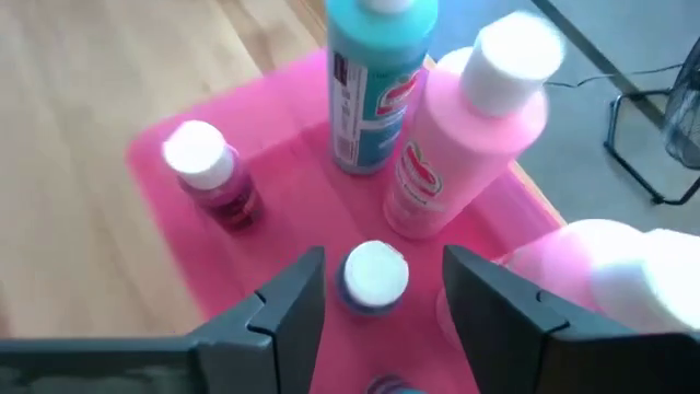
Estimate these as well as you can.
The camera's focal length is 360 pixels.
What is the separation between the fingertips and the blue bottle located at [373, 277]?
4.0 cm away.
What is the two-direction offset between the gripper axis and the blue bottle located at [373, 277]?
You'd move 0.4 cm left and 2.7 cm down.
